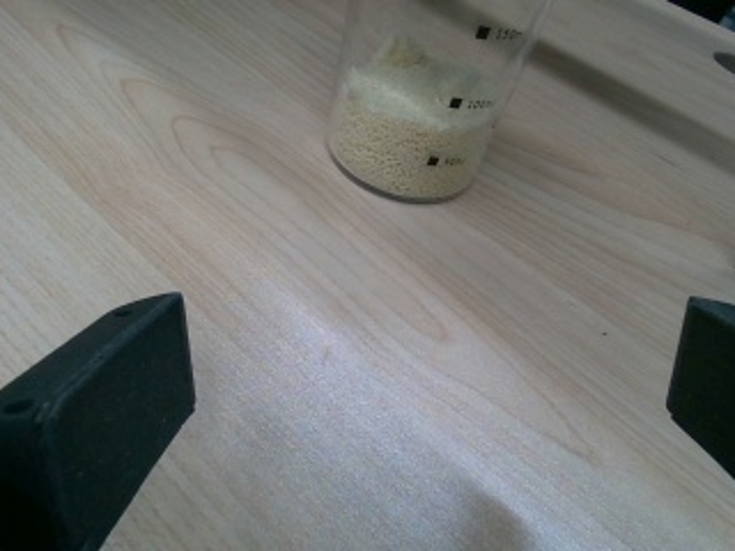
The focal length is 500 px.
Input: Work out how far the point at [184, 526] is from the camera's viewpoint. Use centimetres.
Output: 9.8
Input: Looking at this photo, what's the depth of the point at [102, 125]? Use centimetres.
Output: 17.1
Input: Which sits further from the lens, the point at [717, 125] or the point at [667, 276]?
Output: point at [717, 125]
Input: Give an estimate of the distance between the point at [90, 60] and the point at [184, 526]. Use centimetres.
Output: 17.8
Input: what is distance of the point at [90, 60] to the camera
Use centimetres.
Output: 19.5
Input: Is the separation between the point at [524, 37] and the camera under 10 cm?
Output: Nope
Input: Depth reading at the point at [260, 154]? Use centimetres.
Output: 17.8
